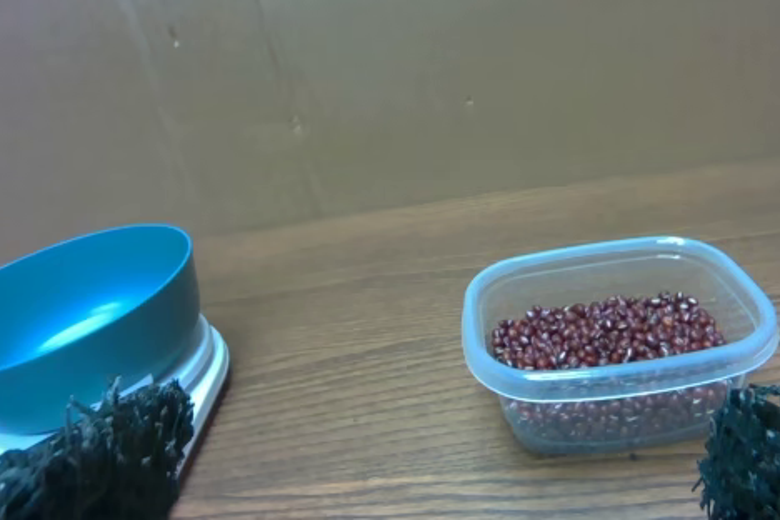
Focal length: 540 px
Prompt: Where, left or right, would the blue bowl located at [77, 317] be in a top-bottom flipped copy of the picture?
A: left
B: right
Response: A

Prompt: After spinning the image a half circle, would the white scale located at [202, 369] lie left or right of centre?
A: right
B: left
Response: A

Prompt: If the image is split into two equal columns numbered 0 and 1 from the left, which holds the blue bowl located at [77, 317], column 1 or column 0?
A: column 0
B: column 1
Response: A

